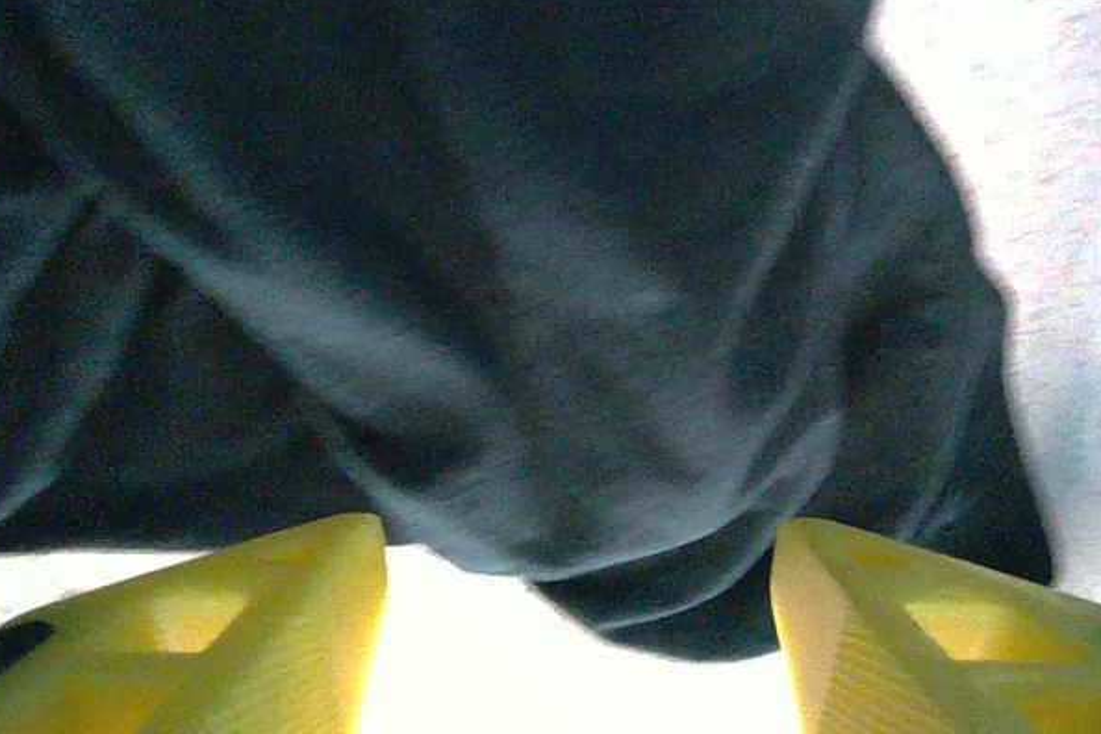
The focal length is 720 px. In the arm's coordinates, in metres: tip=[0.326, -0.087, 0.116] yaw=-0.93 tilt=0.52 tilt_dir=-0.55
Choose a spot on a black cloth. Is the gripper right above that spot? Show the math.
Black cloth: pixel (636, 288)
Going straight down, the gripper lands at: (431, 375)
Gap right in the image: about 0.036 m
Gap up in the image: about 0.019 m
Image right, in the arm's axes = (cos(yaw), sin(yaw)) = (cos(-0.93), sin(-0.93)) = (0.598, -0.802)
Image up, in the arm's axes = (-sin(yaw), cos(yaw)) = (0.802, 0.598)
Move = gap right * image right + gap up * image up = 0.036 * (0.598, -0.802) + 0.019 * (0.802, 0.598) = (0.037, -0.018) m
New position = tip + move = (0.326, -0.087) + (0.037, -0.018) = (0.363, -0.105) m
Length of the move = sqrt(0.037^2 + (-0.018)^2) = 0.041 m
Lined up (within 0.02 m)? 0.041 >= 0.02, so no
